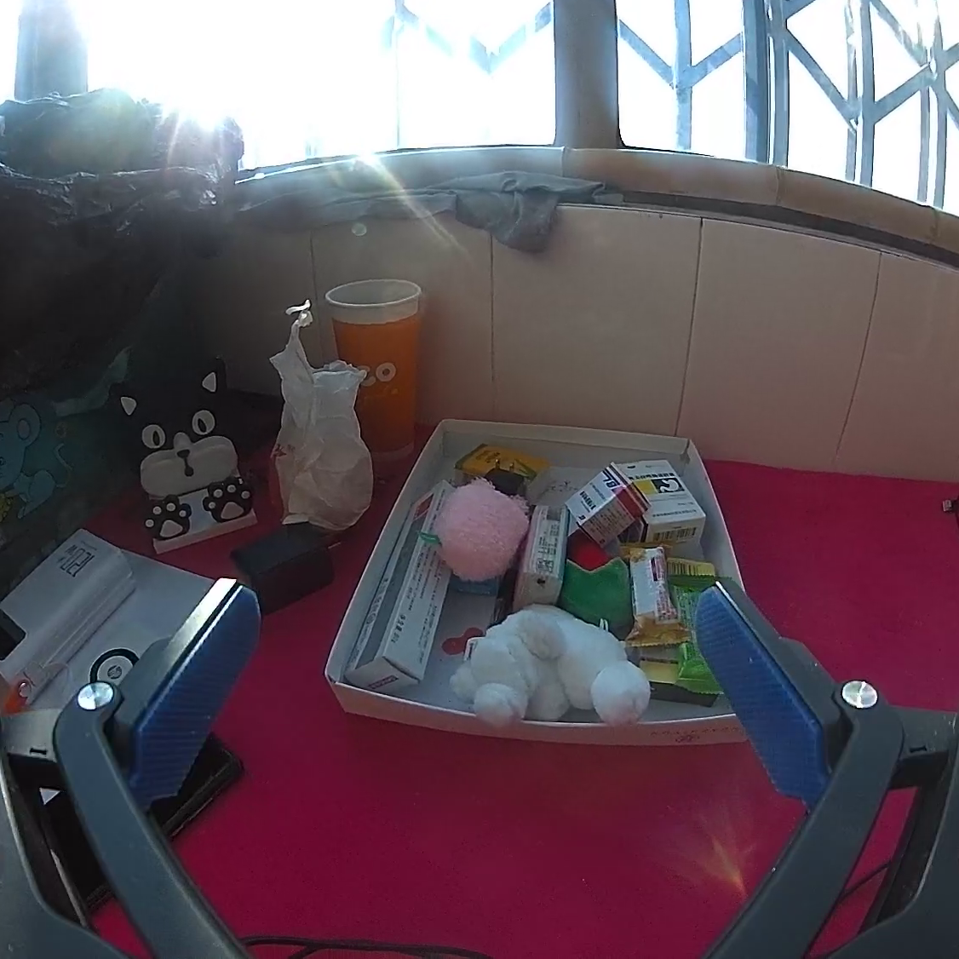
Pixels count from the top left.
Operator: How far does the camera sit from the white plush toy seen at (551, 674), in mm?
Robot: 251 millimetres.
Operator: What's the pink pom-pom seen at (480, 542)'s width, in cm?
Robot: 5.9 centimetres.
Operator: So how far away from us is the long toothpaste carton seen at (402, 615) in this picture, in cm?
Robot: 29.4 centimetres.
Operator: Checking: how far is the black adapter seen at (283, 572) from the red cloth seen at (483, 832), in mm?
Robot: 219 millimetres.
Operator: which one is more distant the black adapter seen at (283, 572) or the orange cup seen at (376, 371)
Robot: The orange cup.
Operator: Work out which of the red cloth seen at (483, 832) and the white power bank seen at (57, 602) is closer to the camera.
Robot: The red cloth.
